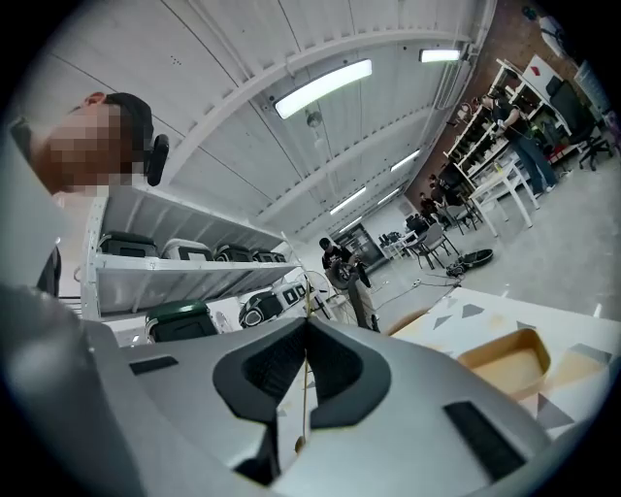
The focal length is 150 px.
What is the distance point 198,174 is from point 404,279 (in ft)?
14.098

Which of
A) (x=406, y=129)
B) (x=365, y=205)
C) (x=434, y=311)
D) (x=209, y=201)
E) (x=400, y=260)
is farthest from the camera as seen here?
(x=365, y=205)

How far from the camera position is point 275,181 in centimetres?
242.2

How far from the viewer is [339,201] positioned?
14.865ft

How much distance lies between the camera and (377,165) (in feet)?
12.280

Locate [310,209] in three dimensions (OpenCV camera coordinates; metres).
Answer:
(-0.030, -0.981, 3.996)

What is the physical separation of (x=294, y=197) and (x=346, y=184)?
183.3 cm

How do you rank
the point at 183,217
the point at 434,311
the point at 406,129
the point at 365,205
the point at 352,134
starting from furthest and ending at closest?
the point at 365,205
the point at 406,129
the point at 352,134
the point at 183,217
the point at 434,311

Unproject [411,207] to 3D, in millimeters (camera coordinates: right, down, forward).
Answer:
(3527, -1310, 4485)

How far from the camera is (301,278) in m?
2.756

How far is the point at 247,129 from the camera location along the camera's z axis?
1.381m

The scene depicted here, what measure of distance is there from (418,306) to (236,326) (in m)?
4.116

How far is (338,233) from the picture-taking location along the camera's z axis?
5017 millimetres

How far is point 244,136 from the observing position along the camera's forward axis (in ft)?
4.703

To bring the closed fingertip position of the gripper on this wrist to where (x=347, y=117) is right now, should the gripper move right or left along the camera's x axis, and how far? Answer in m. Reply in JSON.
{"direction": "right", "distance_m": 0.596}

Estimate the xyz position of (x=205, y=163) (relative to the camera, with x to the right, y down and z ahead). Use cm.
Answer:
(-131.6, -99.5, 142.2)

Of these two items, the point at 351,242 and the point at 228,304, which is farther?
the point at 351,242

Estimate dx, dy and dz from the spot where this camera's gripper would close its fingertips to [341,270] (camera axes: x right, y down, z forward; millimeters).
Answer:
(192, 113, 803)

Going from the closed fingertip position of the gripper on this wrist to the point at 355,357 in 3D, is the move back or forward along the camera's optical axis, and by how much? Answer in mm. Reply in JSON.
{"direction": "back", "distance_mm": 46}

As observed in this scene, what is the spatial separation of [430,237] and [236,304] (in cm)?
474.7

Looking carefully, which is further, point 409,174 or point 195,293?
point 409,174

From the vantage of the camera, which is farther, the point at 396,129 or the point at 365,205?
the point at 365,205

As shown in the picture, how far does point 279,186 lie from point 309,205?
4.078ft

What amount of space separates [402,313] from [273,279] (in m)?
1.959

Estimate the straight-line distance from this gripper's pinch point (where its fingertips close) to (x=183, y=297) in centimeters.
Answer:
114.7

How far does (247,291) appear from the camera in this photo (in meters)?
1.564

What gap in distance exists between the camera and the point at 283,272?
1.760 m
